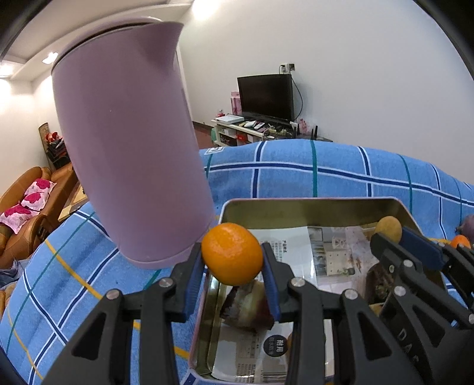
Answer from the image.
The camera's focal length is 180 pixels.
> Would you need to add to the mauve jug at pixel column 126, row 122's x-coordinate to reach the centre's x?
yes
> Suppose someone rolled the mauve jug at pixel column 126, row 122 directly at the small orange at pixel column 233, row 256. Would it head toward the left or right of the photo?
right
